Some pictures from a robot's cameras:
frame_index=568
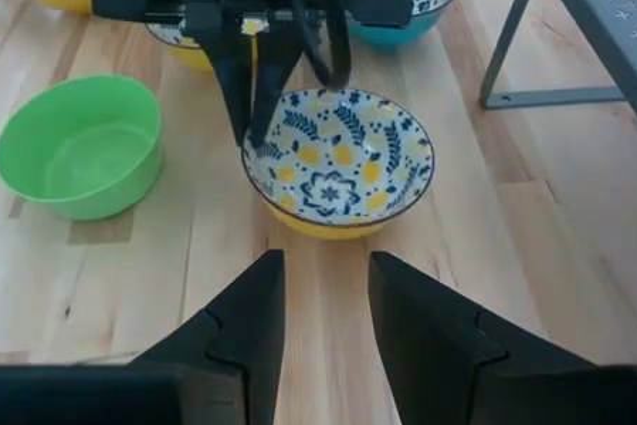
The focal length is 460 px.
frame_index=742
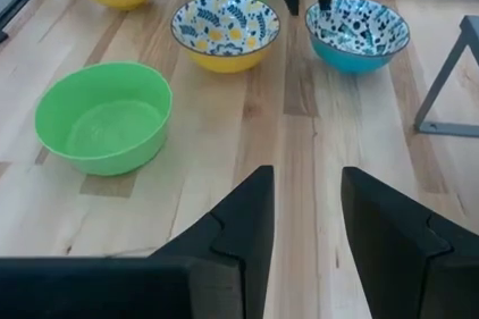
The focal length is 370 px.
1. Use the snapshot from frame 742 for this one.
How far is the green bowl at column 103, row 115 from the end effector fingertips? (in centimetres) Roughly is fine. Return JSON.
{"value_cm": 33}
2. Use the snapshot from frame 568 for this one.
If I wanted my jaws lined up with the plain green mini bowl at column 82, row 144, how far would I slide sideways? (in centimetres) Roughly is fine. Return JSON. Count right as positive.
{"right_cm": -18}
